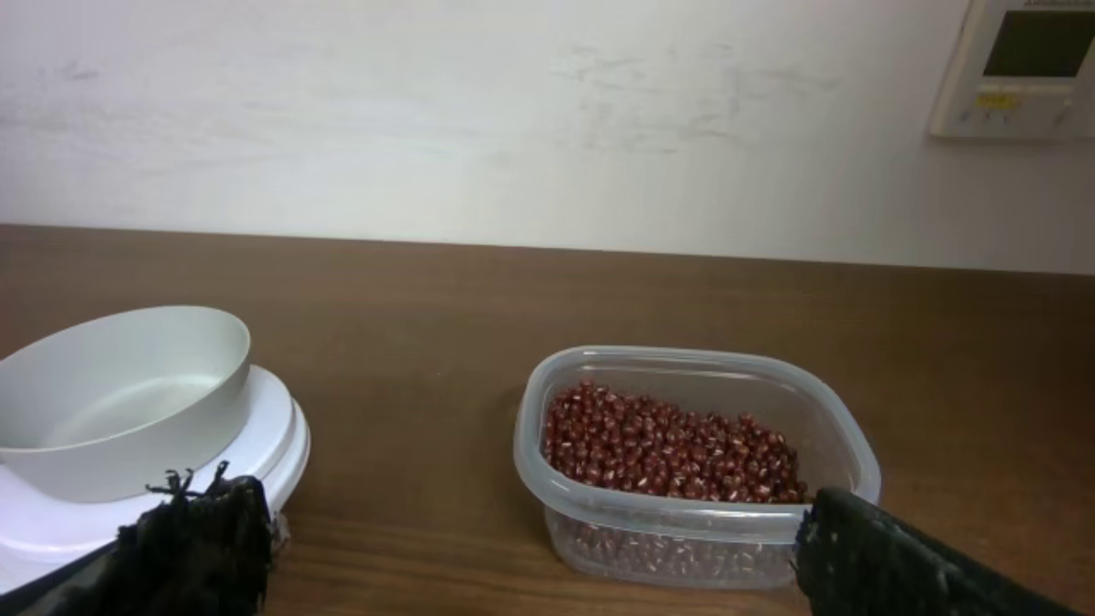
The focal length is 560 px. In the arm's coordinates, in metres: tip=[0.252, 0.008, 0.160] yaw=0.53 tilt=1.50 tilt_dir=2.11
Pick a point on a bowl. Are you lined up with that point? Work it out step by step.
Bowl: pixel (124, 409)
Spot straight below the gripper: below the picture
Error right in the picture ≈ -0.239 m
Error up in the picture ≈ 0.177 m
Picture right, in the arm's axes = (cos(yaw), sin(yaw)) = (cos(0.53), sin(0.53)) = (0.863, 0.506)
Picture up, in the arm's axes = (-sin(yaw), cos(yaw)) = (-0.506, 0.863)
Move = error right · picture right + error up · picture up = -0.239 · (0.863, 0.506) + 0.177 · (-0.506, 0.863) = (-0.296, 0.032) m
New position = tip + move = (0.252, 0.008) + (-0.296, 0.032) = (-0.044, 0.040) m
Length of the move = √((-0.296)² + 0.032²) = 0.298 m
Lined up (within 0.02 m)? 0.298 ≥ 0.02, so no
